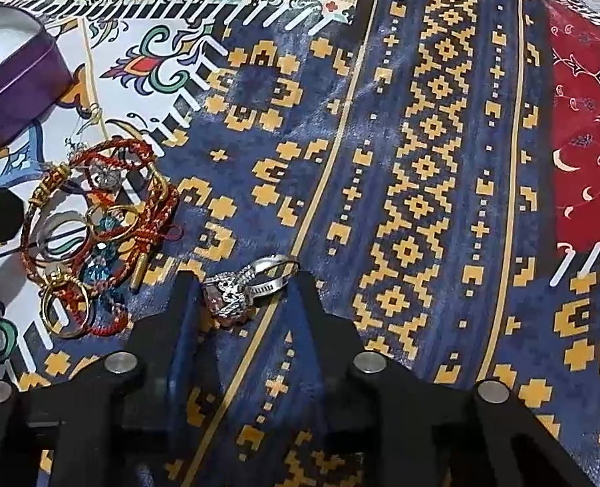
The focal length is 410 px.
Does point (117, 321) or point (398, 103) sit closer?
point (117, 321)

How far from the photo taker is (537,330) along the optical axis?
0.104 meters

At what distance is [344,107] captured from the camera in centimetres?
15.4

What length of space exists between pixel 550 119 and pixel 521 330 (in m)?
0.094

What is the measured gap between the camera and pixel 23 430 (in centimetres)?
5.9

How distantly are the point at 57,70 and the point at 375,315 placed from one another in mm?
166

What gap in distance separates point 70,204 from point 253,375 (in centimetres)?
9.1

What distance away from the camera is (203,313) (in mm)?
120

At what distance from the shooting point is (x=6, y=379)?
0.105m

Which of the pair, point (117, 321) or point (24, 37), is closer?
point (117, 321)

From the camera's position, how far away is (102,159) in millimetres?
143

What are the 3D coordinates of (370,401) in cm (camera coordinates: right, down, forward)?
(1.5, 3.2, 7.7)

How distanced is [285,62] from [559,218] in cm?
12.2

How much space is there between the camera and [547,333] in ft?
0.331

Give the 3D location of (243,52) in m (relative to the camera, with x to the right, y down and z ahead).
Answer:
(-0.023, -0.081, 0.161)

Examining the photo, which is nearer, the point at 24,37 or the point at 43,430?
the point at 43,430

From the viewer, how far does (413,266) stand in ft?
0.432

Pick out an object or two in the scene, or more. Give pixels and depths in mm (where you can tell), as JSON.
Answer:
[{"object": "silver ring", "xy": [247, 285]}, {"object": "patchwork bedspread", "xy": [450, 143], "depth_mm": 149}]
